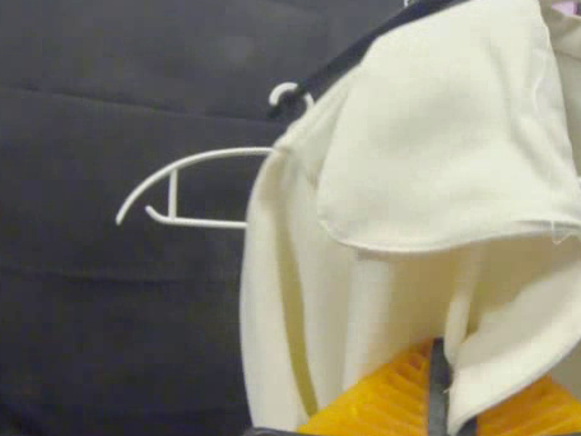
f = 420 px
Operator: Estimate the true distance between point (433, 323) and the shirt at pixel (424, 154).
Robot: 6.5 cm
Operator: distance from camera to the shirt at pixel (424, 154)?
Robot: 11.7 cm
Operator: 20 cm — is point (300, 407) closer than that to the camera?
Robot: Yes
